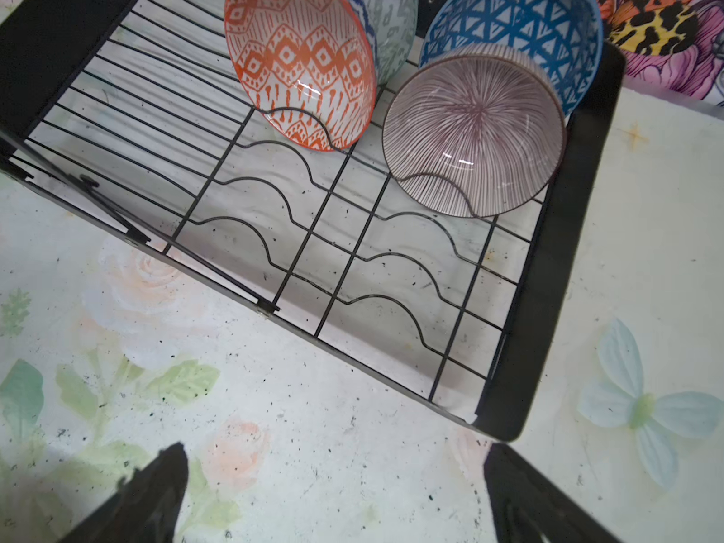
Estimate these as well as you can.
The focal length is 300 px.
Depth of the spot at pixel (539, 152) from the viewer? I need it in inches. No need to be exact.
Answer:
About 9 inches.
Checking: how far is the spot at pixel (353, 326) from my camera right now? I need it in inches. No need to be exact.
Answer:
About 9 inches.
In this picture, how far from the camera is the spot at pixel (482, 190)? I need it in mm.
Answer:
About 255 millimetres.
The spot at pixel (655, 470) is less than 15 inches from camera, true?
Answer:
Yes.
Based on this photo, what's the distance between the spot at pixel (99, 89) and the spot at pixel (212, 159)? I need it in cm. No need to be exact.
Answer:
About 12 centimetres.
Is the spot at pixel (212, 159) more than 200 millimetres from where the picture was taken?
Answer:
Yes.
